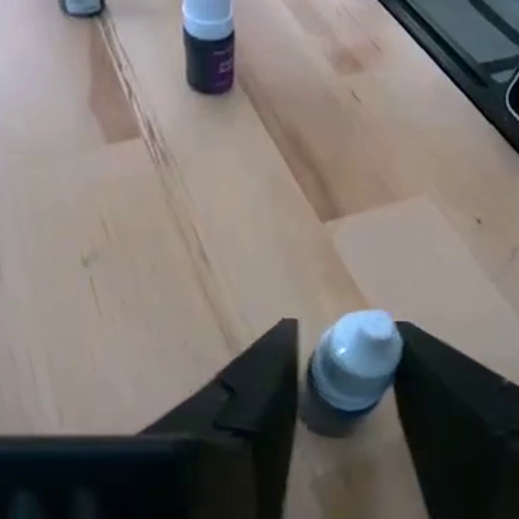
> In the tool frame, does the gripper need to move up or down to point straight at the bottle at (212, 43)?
up
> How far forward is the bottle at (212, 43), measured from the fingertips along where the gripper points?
approx. 8.7 cm
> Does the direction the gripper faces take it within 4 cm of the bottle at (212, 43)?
no
